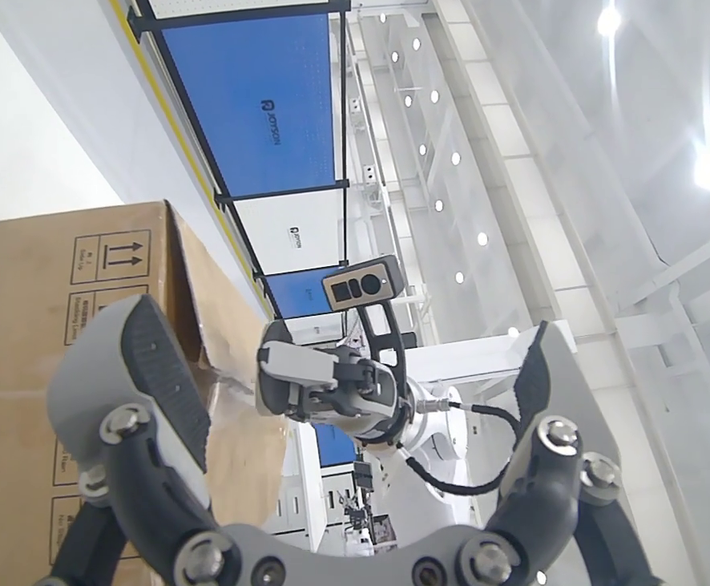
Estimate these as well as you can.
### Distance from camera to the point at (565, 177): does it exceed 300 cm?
Yep

